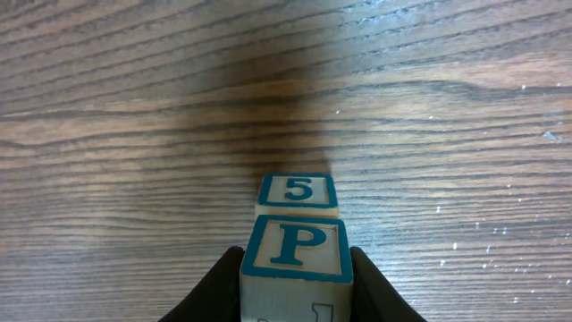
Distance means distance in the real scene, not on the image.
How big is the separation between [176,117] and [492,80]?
0.13 meters

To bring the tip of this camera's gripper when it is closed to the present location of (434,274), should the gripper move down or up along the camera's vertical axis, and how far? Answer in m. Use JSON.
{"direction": "down", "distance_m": 0.023}

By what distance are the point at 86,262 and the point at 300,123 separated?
5.47 inches

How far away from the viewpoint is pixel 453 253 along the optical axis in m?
0.14

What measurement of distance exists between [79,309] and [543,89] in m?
0.26

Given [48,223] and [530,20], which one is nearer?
[530,20]

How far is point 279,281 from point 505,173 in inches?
4.39

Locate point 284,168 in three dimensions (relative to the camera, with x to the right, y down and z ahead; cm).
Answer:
(-0.1, 0.3, 12.9)

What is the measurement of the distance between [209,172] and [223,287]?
0.07 m

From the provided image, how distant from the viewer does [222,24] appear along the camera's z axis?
0.361 ft

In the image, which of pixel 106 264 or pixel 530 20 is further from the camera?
pixel 106 264

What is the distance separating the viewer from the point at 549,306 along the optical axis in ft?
0.48

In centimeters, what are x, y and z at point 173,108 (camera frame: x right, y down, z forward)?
(-4.8, -2.2, 12.2)

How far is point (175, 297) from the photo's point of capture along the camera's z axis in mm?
161

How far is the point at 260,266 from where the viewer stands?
0.253 feet

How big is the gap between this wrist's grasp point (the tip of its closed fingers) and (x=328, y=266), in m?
0.02

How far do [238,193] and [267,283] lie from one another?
6.6cm

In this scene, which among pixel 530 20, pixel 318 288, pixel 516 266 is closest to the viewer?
pixel 318 288

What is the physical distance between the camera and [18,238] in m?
0.15

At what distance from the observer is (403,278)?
0.483 ft

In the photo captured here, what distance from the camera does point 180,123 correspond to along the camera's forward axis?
0.12 metres

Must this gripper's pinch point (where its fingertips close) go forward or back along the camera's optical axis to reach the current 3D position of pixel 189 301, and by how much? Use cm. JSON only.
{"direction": "back", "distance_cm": 3.4}

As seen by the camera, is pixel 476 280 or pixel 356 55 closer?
pixel 356 55

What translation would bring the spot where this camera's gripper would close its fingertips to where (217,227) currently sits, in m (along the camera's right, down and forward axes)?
(-0.033, -0.001, 0.047)

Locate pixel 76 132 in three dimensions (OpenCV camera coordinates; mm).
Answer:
(-94, -13, 129)

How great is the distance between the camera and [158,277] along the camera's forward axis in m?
0.16

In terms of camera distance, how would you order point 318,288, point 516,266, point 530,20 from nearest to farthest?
point 318,288 → point 530,20 → point 516,266
